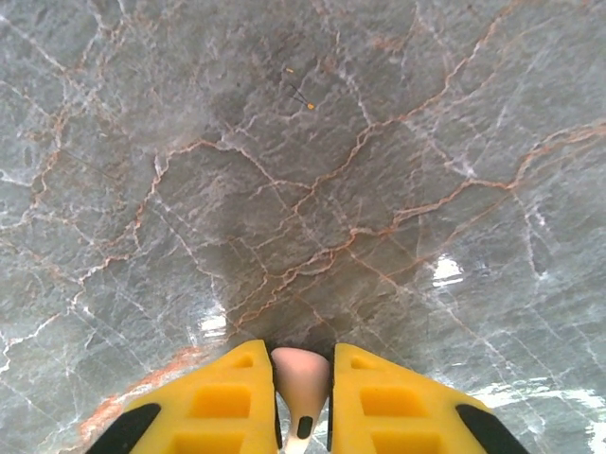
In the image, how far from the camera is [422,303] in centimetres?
8.6

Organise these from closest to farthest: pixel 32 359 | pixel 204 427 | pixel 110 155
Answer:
pixel 204 427 → pixel 110 155 → pixel 32 359

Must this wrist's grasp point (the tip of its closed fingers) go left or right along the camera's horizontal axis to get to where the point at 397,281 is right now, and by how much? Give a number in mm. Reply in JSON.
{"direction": "right", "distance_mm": 20}

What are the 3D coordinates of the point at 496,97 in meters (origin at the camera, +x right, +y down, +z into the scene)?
(0.036, -0.024, 0.069)

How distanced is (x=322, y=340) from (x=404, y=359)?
2.1cm

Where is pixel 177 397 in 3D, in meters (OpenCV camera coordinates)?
(-0.023, 0.031, 0.066)

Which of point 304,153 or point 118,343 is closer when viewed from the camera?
point 304,153

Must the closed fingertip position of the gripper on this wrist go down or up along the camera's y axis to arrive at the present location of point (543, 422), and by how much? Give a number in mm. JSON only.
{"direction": "down", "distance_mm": 17}

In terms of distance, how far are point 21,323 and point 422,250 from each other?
0.103 metres

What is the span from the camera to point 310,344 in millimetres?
92

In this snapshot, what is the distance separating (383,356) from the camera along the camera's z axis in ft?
0.303

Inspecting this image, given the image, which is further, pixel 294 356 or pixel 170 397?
pixel 294 356

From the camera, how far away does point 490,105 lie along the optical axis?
0.230 feet

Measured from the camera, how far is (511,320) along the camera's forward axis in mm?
86

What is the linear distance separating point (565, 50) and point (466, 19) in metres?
0.019

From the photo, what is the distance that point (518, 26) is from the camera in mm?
65

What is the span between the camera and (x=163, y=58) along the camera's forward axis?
0.231 feet

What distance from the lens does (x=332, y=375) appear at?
0.261 feet

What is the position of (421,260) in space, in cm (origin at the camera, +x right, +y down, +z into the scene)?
(2.6, 0.8, 8.2)

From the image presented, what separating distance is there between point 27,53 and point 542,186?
0.347 ft

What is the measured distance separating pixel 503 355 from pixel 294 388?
2.04 inches

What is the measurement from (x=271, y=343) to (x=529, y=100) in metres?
0.078

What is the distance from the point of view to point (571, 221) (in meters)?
0.077

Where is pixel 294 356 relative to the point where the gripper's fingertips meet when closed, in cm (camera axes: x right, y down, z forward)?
(-0.3, -0.4, -0.5)

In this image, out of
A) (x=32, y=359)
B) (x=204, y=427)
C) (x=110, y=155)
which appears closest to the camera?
(x=204, y=427)

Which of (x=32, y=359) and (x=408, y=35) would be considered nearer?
(x=408, y=35)

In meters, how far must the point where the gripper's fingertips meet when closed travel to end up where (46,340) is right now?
0.069
